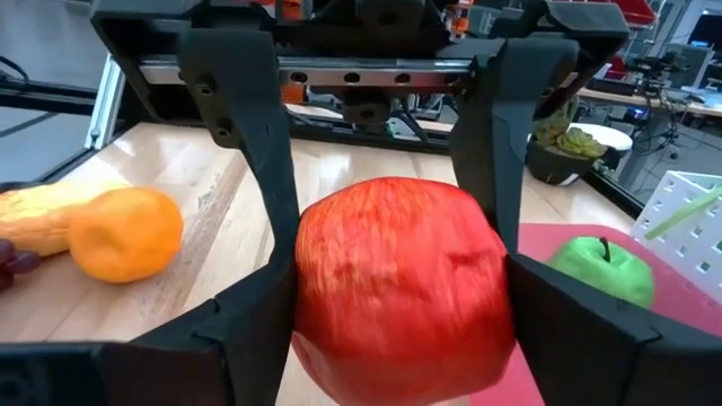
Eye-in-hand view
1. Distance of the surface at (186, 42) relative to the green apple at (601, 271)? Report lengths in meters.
0.295 meters.
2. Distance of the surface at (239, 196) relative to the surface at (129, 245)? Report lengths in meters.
0.171 meters.
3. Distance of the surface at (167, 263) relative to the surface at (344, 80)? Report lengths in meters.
0.231 meters.
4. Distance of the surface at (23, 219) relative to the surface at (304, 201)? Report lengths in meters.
0.248 meters.
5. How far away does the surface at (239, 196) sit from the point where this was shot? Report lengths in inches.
16.6 inches.
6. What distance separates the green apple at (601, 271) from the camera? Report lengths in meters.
0.266 meters.
